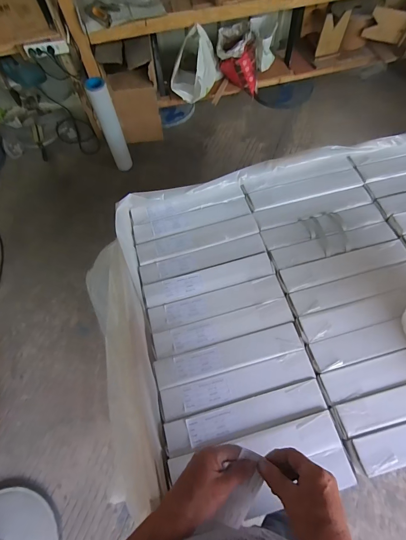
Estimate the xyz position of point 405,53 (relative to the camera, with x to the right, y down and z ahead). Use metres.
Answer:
(1.446, -1.546, 2.052)

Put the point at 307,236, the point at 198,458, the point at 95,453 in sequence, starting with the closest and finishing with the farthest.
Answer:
the point at 198,458
the point at 307,236
the point at 95,453

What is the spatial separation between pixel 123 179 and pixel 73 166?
364mm

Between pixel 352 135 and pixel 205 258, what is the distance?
1865 mm

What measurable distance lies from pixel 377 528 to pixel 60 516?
1.231 m

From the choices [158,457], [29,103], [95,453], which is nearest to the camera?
[158,457]

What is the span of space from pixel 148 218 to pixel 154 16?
4.714 ft

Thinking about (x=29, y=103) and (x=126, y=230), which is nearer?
(x=126, y=230)

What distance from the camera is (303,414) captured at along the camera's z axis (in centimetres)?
54.5

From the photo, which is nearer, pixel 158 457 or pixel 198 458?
pixel 198 458

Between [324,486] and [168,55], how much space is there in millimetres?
2566

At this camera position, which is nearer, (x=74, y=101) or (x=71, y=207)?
(x=71, y=207)

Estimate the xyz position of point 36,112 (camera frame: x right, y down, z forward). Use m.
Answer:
(-1.212, -1.146, 2.093)

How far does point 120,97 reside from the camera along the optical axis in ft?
5.831

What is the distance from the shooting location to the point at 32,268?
5.363ft

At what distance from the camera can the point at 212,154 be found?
1.896 metres

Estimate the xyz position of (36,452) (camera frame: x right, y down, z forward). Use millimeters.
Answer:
(-732, 806, 1269)

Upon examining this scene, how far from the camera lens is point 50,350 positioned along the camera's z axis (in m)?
1.376

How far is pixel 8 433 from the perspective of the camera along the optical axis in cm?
129.6

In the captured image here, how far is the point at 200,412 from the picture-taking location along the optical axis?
0.561 metres

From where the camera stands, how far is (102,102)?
5.030 feet

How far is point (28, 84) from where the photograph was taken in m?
1.855

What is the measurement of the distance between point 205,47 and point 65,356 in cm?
189.3
